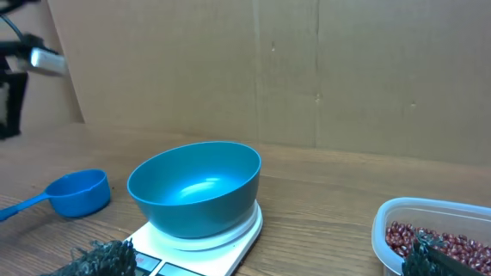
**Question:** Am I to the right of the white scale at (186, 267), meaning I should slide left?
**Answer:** yes

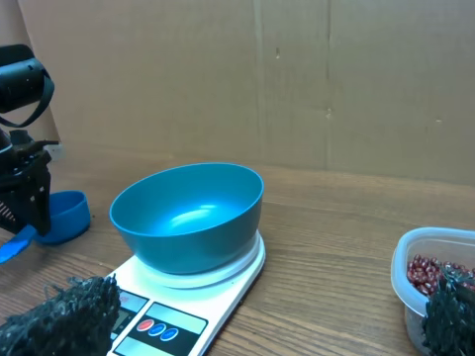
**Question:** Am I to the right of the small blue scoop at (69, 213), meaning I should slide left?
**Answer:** yes

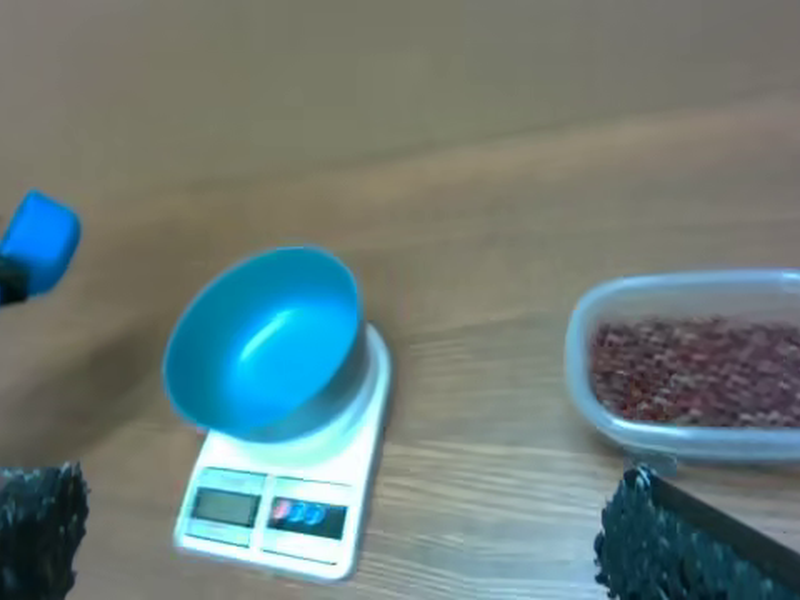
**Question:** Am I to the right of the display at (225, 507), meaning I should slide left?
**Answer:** yes

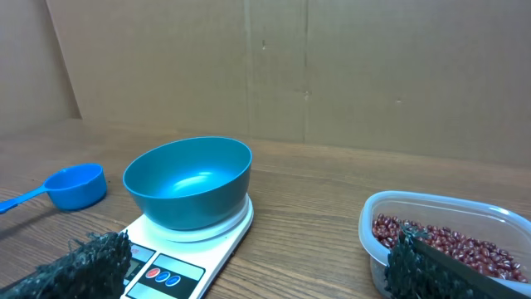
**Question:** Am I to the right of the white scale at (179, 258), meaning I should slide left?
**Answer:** yes

